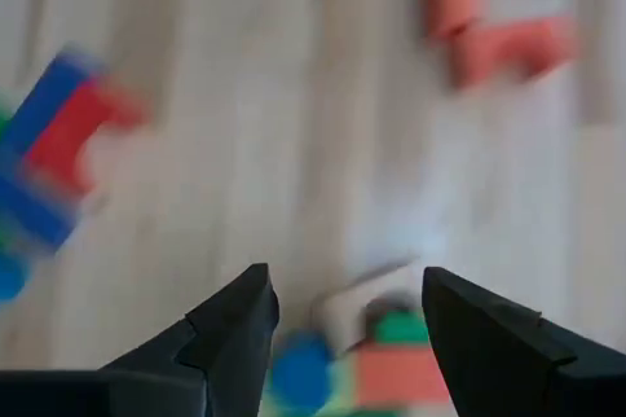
Question: Can you tell me the distance from the gripper's fingers to the orange block at <400, 381>? Roughly is fine.
Answer: 6 inches.

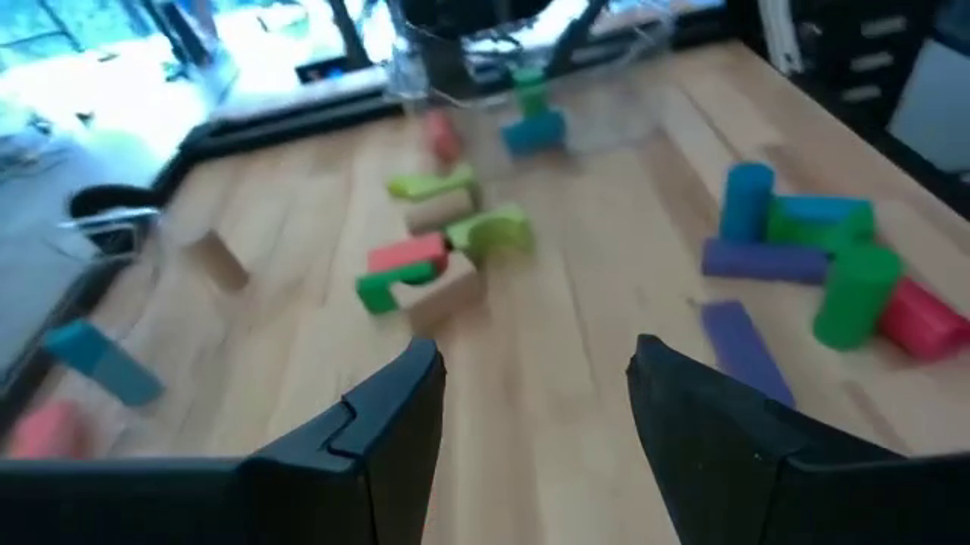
Question: Can you tell me the distance from the gripper's fingers to the blue block at <76, 341>? Roughly is fine.
Answer: 14 inches.

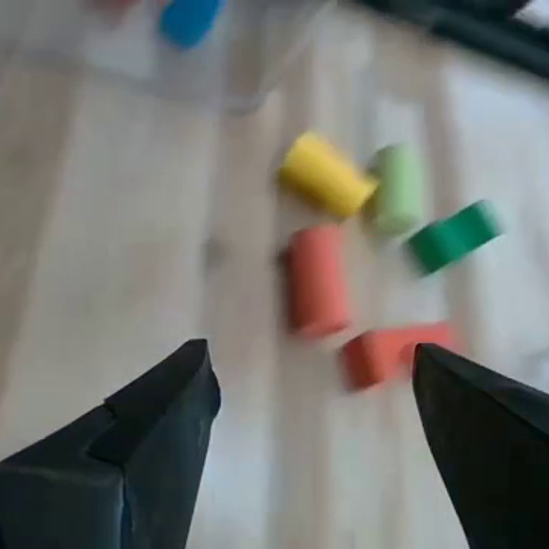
Question: Can you tell me the distance from the gripper's fingers to the orange block at <380, 349>? Roughly is fine.
Answer: 7 inches.

